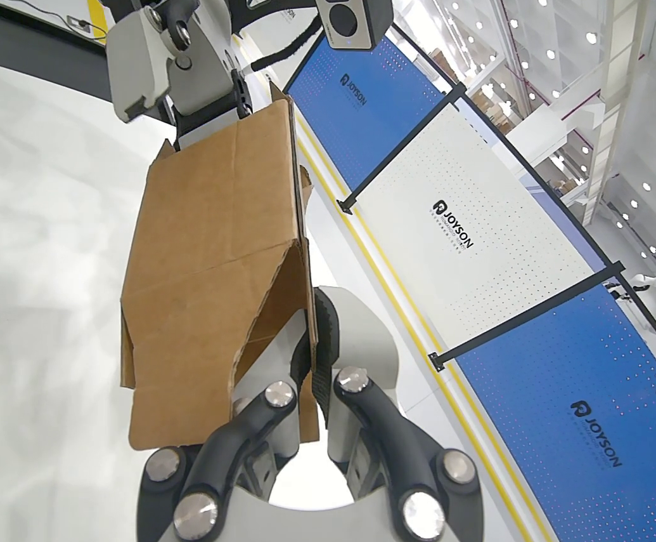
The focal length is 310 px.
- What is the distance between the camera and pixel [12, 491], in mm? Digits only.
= 178
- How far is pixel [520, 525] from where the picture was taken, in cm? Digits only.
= 158.1
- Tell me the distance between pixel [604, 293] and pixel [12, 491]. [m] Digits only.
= 1.798
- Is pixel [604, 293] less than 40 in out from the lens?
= No
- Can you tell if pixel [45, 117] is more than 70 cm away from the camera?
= No
